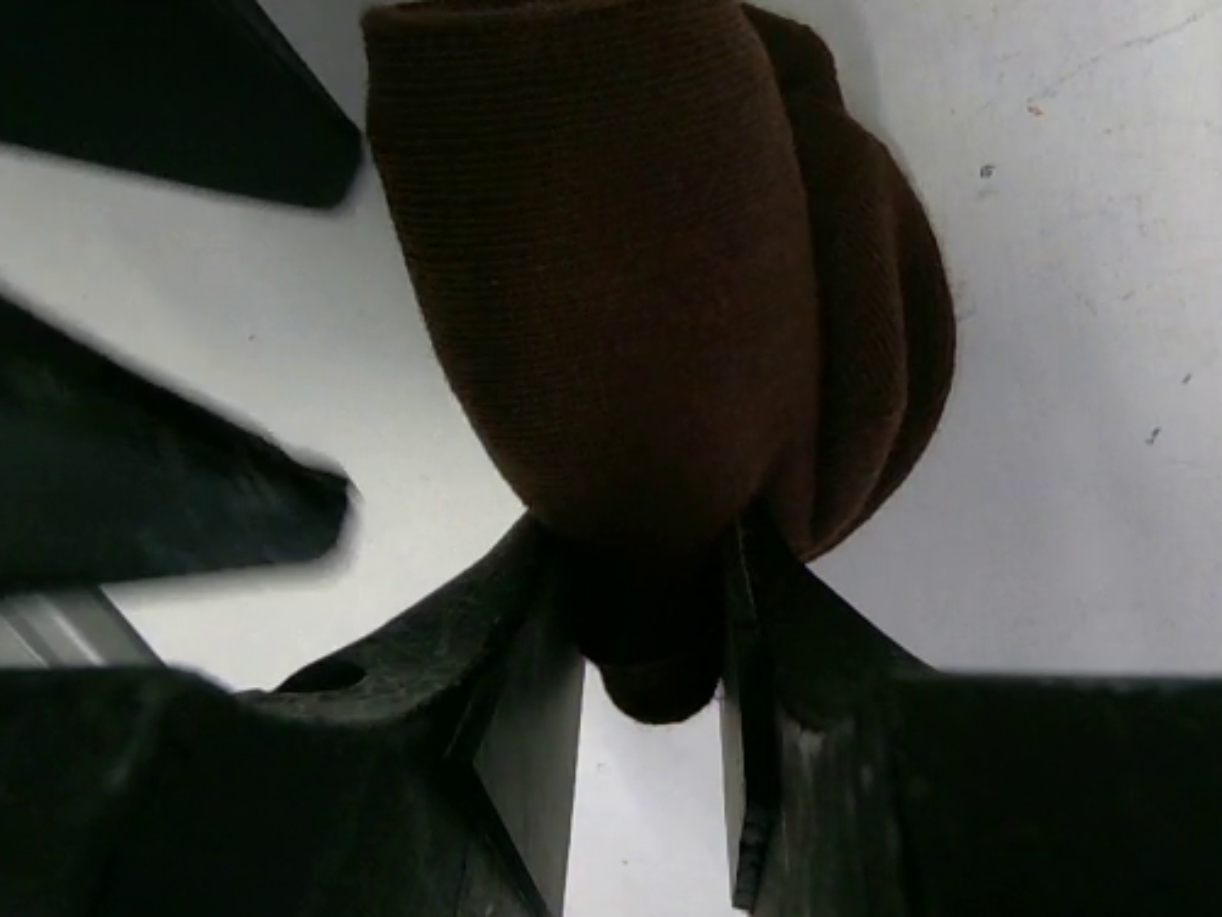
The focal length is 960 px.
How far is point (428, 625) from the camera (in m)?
0.088
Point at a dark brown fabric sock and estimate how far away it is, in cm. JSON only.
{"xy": [676, 271], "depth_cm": 10.0}
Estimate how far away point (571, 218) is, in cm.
9.4
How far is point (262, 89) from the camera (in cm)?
10.2
